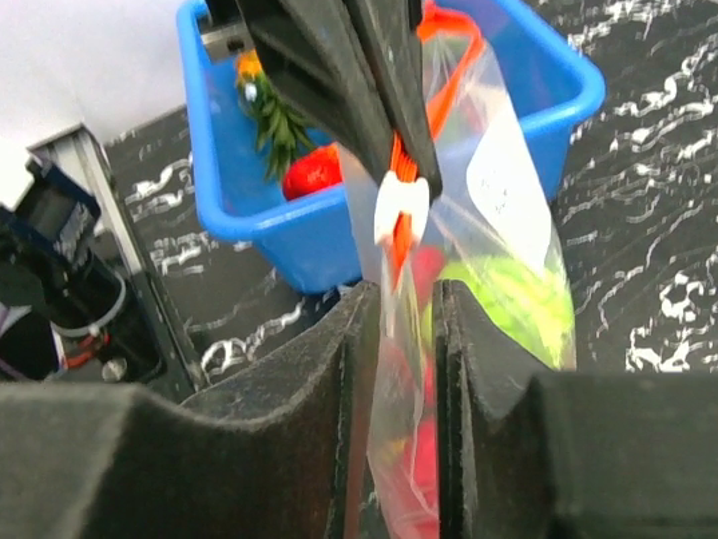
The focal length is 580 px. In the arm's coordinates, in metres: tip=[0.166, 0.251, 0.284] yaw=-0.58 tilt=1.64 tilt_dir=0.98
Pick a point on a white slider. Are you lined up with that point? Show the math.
White slider: at (401, 197)
Where the gripper would land if lowered straight down: (404, 290)
Gap right in the image ≈ 0.002 m
Gap up in the image ≈ 0.018 m
Image right, in the arm's axes = (cos(yaw), sin(yaw)) = (cos(-0.58), sin(-0.58)) = (0.836, -0.548)
Image up, in the arm's axes = (-sin(yaw), cos(yaw)) = (0.548, 0.836)
Move = gap right * image right + gap up * image up = 0.002 * (0.836, -0.548) + 0.018 * (0.548, 0.836) = (0.012, 0.014) m
New position = tip + move = (0.166, 0.251) + (0.012, 0.014) = (0.178, 0.265) m
Length of the move = sqrt(0.012^2 + 0.014^2) = 0.018 m
Lined up (within 0.02 m)? 0.018 < 0.02, so yes
